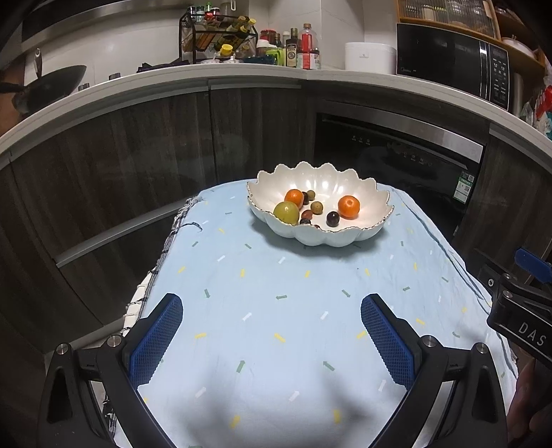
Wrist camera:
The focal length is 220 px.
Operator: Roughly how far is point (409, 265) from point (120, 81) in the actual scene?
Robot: approx. 70.3 centimetres
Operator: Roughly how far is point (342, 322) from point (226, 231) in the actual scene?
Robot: approx. 26.0 centimetres
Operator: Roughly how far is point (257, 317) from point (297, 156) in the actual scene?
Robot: approx. 71.2 centimetres
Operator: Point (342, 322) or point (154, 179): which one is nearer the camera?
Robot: point (342, 322)
